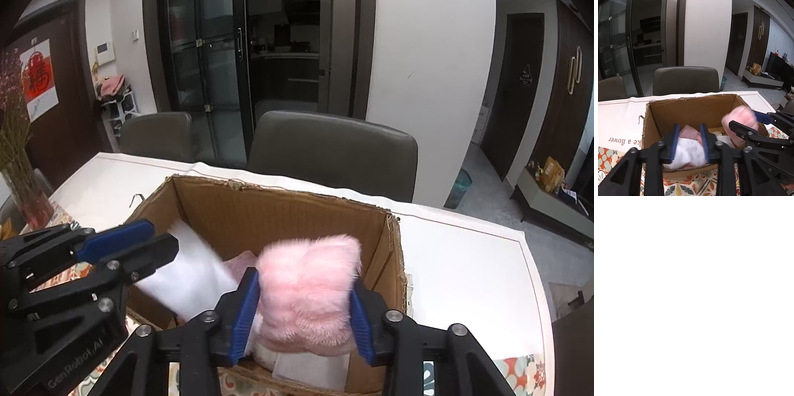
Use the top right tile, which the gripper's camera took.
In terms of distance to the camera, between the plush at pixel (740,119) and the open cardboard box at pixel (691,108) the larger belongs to the open cardboard box.
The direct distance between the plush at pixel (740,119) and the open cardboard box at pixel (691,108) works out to 4.8 inches.
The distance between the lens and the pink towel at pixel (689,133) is 9.2 inches.
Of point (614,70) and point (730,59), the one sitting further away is point (730,59).
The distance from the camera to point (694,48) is 41.5 inches.
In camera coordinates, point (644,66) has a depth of 108.6 inches.
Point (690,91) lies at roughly 20.4 inches from the camera.
